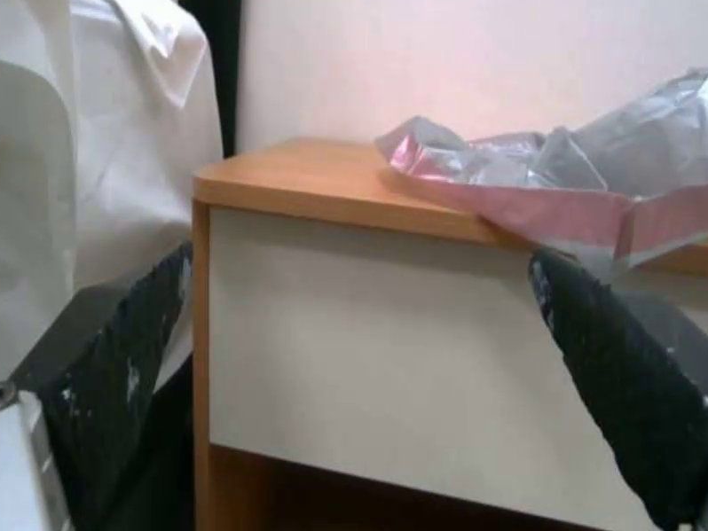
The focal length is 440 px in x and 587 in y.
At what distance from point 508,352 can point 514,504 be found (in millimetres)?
89

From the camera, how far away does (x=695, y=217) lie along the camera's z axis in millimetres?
216

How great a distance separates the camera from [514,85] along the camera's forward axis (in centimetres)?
56.2

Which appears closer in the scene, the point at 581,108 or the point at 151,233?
the point at 151,233

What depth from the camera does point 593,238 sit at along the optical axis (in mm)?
225

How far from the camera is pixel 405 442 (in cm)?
31.1

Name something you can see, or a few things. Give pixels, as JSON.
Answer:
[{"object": "bag", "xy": [576, 159]}]

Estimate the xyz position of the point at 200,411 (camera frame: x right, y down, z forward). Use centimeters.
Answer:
(-12.0, 8.6, 33.3)

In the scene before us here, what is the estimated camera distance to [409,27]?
565mm

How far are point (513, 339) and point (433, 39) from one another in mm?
379

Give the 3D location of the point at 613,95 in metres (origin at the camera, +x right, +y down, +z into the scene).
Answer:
(0.320, -0.158, 0.549)

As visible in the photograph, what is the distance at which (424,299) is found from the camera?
28.4 cm

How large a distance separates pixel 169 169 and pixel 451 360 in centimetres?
26.0

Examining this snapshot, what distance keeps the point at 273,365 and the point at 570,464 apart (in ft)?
0.683

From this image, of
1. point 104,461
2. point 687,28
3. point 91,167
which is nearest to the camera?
point 104,461

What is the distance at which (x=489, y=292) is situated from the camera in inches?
10.93

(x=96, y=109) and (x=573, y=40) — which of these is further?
(x=573, y=40)

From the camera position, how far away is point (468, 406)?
0.981ft
